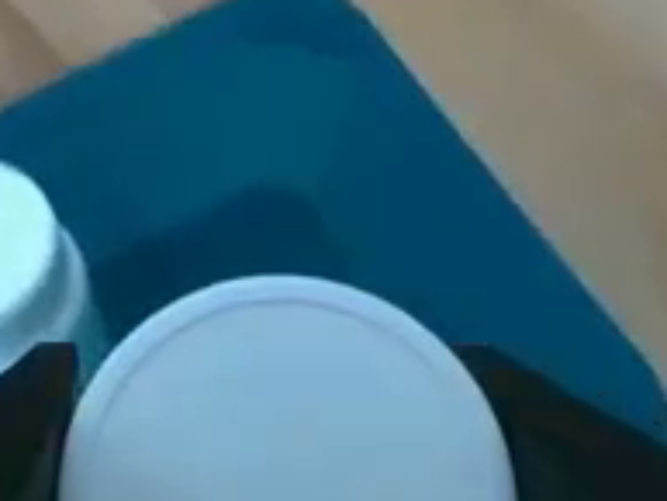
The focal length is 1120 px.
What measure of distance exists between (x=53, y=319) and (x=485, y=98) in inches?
5.71

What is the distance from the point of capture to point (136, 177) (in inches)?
10.51

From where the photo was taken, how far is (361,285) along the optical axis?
279mm

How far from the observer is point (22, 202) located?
0.666ft

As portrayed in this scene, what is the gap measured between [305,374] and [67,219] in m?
0.19

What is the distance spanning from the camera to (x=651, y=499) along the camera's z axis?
0.254ft

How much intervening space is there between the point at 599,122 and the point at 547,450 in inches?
9.12

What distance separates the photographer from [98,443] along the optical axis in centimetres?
8.4

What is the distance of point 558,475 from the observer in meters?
0.09

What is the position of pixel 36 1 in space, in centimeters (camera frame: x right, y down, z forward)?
(-8.6, -7.2, 31.3)

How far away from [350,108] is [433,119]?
0.104 ft

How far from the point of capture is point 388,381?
0.09 meters

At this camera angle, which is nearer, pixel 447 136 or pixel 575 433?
pixel 575 433

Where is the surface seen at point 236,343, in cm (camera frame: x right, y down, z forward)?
(-0.8, 0.7, 8.8)

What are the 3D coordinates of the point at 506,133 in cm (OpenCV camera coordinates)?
(4.4, -3.1, 30.4)

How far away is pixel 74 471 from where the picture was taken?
8.3 cm

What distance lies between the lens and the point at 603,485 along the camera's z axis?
0.08 m

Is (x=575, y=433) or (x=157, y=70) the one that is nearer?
(x=575, y=433)

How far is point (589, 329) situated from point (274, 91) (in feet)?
0.31

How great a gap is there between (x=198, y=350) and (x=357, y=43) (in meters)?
0.16
